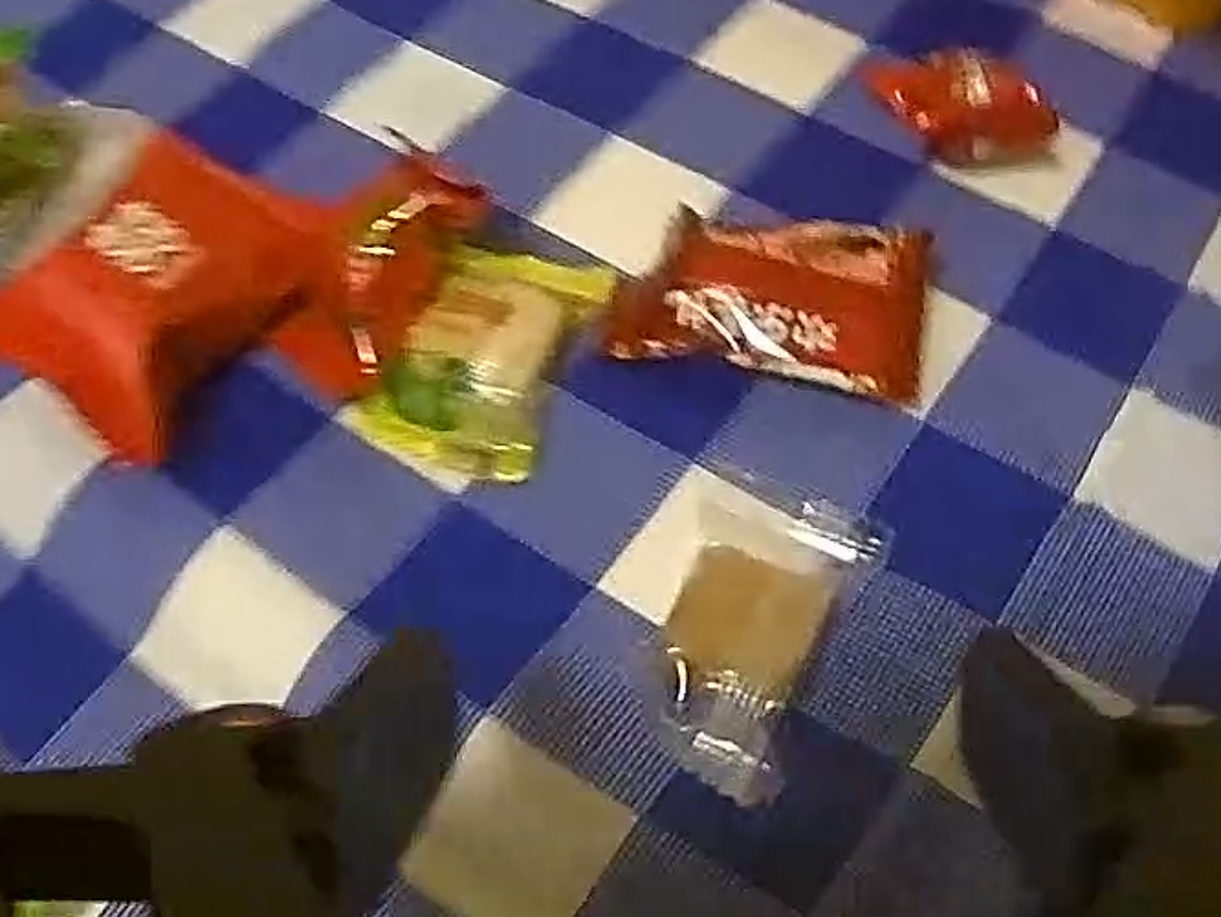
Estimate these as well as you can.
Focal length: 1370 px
To move the red sachet located at <814, 298> toward the middle of the image, do I slide it left or right?
left
A horizontal line sweeps down the photo from the top edge. Which of the red sachet located at <814, 298> or the small red candy located at <967, 107> does it touch first?
the small red candy
Rotating the image by a half turn, which half holds the small red candy located at <967, 107>, right or left?
left
